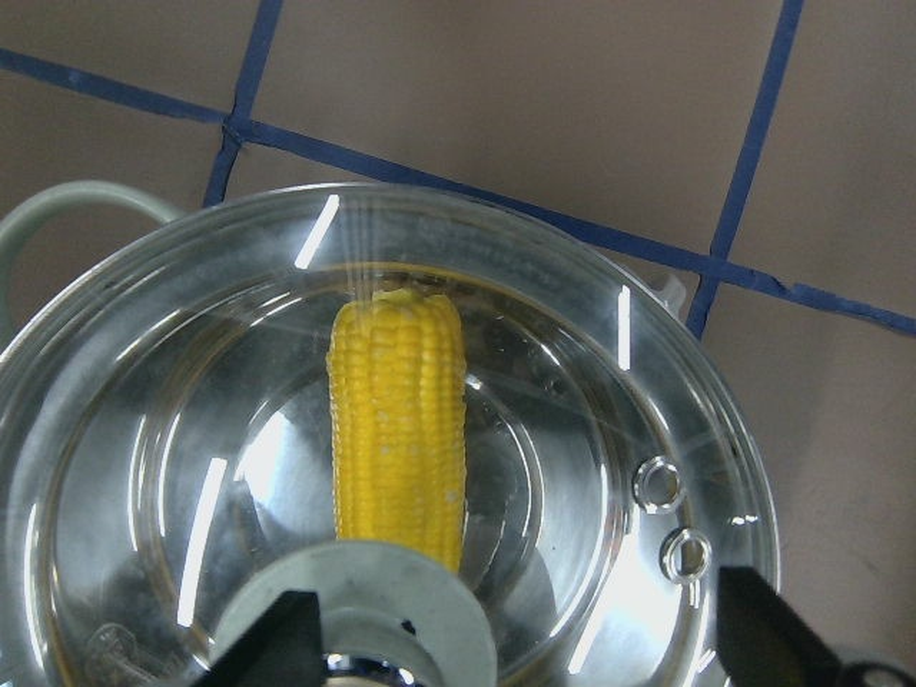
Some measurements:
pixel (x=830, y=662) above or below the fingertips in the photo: Below.
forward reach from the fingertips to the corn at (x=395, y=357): 7.1 centimetres.
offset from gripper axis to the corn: Left by 3.4 centimetres and up by 4.6 centimetres.
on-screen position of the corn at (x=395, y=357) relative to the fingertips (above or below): Above.
